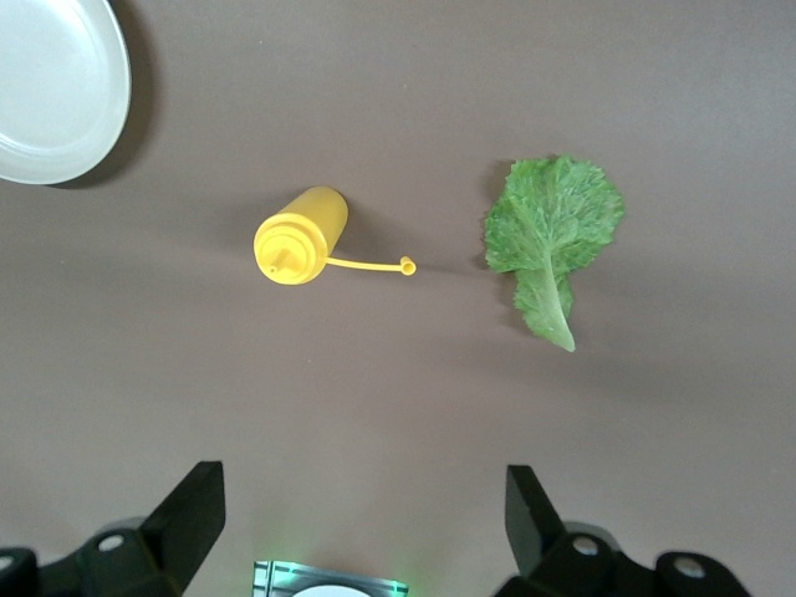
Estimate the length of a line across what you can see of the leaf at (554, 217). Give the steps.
Physical span ≈ 13.8 cm
Edges: (521, 309), (575, 160)
Span in the image = √((575 − 521)² + (309 − 160)²) = 158 px
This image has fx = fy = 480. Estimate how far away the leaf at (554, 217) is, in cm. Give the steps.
Depth = focal length × physical span ÷ span in the image = 480 × 13.8 ÷ 158 = 41.9 cm
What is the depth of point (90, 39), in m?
0.389
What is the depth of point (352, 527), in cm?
57.7
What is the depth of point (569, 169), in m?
0.409
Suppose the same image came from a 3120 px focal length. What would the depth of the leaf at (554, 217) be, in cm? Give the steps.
Depth = focal length × physical span ÷ span in the image = 3120 × 13.8 ÷ 158 = 272.5 cm
